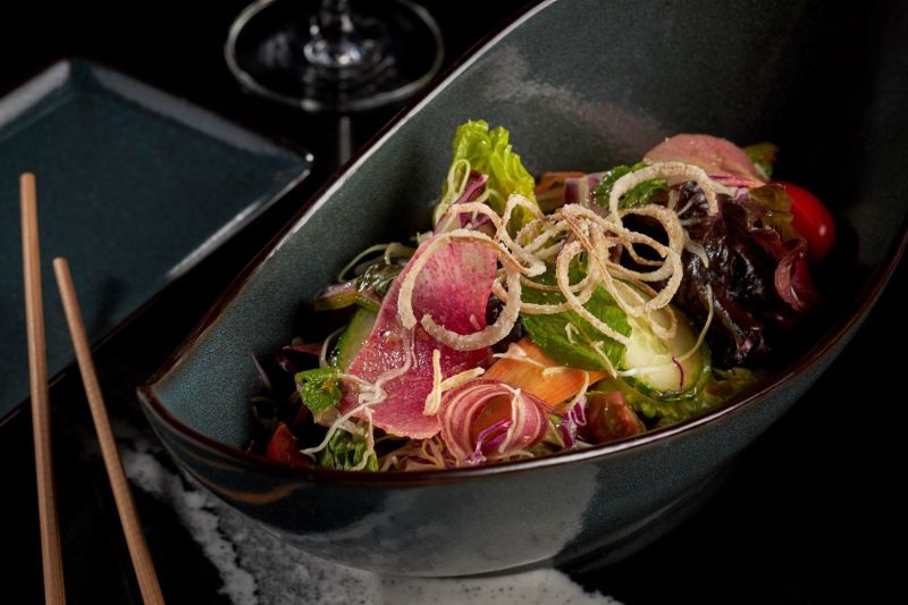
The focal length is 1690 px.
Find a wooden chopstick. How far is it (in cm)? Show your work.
Pixel: (108, 438)
Edge pixels: (57, 261), (152, 602)
Apparent span = √((152 - 57)² + (602 - 261)²) = 354 px
Physical span ≈ 13.4 cm
Depth = focal length · physical span / apparent span = 1690 · 13.4 / 354 = 64.0 cm
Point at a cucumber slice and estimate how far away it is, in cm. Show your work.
Pixel: (664, 358)
Edge pixels: (637, 318), (690, 394)
Apparent span = √((690 - 637)² + (394 - 318)²) = 93 px
Physical span ≈ 3.4 cm
Depth = focal length · physical span / apparent span = 1690 · 3.4 / 93 = 61.8 cm
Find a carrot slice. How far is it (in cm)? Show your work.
Pixel: (538, 377)
Edge pixels: (493, 363), (600, 379)
Apparent span = √((600 - 493)² + (379 - 363)²) = 108 px
Physical span ≈ 3.9 cm
Depth = focal length · physical span / apparent span = 1690 · 3.9 / 108 = 61.0 cm
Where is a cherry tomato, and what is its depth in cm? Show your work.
Pixel: (810, 220)
Edge pixels: (790, 183), (826, 253)
Apparent span = √((826 - 790)² + (253 - 183)²) = 79 px
Physical span ≈ 3.2 cm
Depth = focal length · physical span / apparent span = 1690 · 3.2 / 79 = 68.5 cm
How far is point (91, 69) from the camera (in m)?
0.863
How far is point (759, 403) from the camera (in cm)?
56.5
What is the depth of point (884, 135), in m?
0.699
